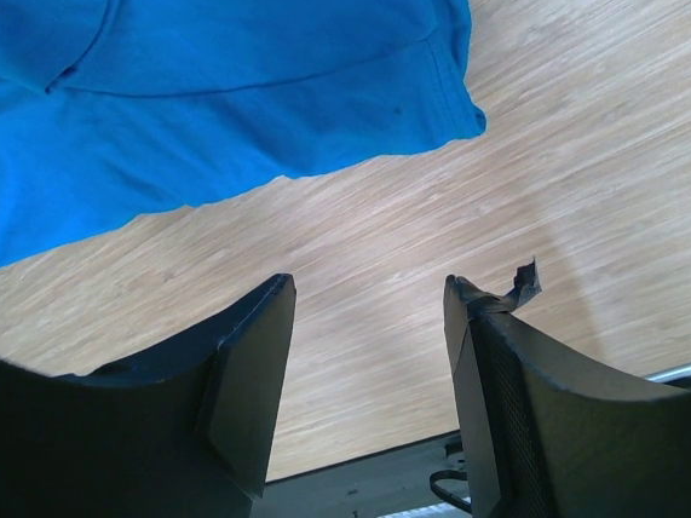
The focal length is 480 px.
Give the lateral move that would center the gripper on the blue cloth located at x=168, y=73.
The off-center distance of the blue cloth from the gripper centerline is 7.6 centimetres to the left.
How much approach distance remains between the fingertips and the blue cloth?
The gripper's remaining advance to be level with the blue cloth is 7.7 centimetres.
